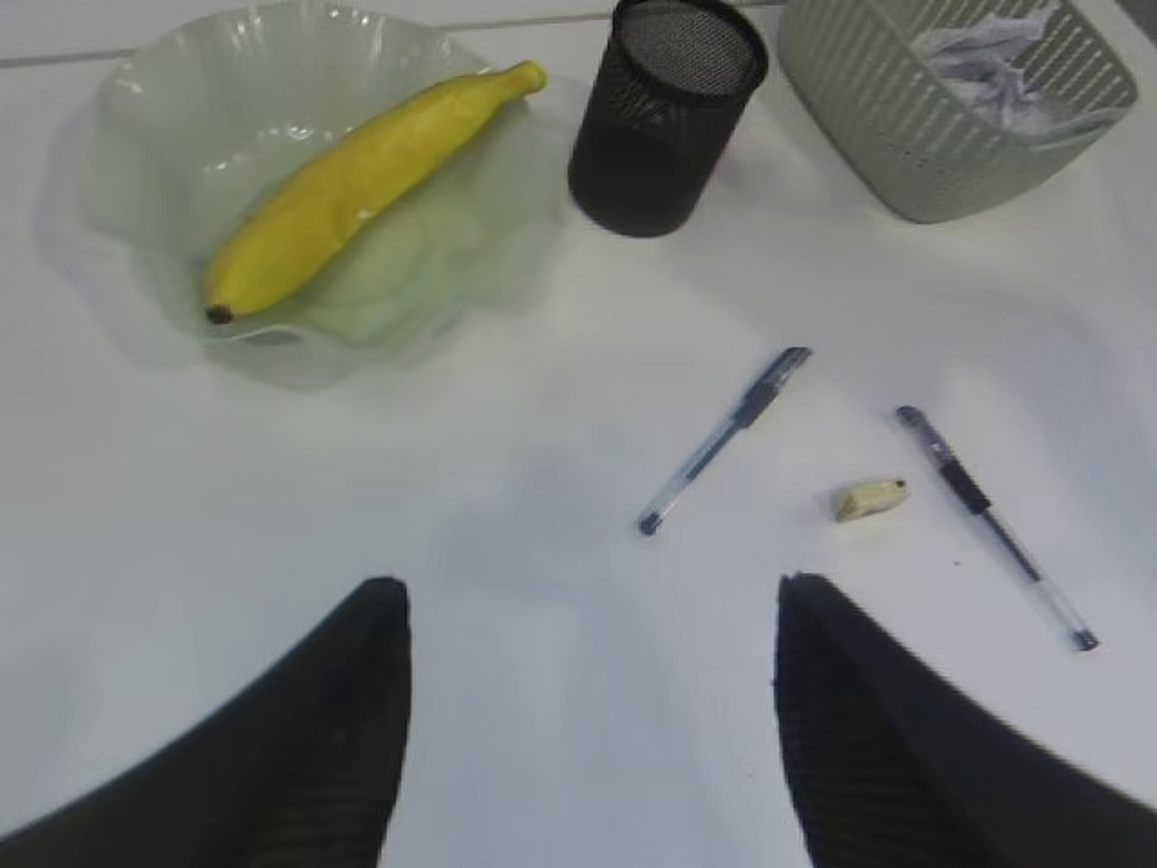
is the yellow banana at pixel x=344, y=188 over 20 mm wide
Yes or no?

Yes

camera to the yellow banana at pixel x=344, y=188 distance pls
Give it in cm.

About 42.3 cm

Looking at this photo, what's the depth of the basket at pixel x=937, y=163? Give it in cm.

About 52.7 cm

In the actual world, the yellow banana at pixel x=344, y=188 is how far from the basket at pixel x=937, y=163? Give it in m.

About 0.340 m

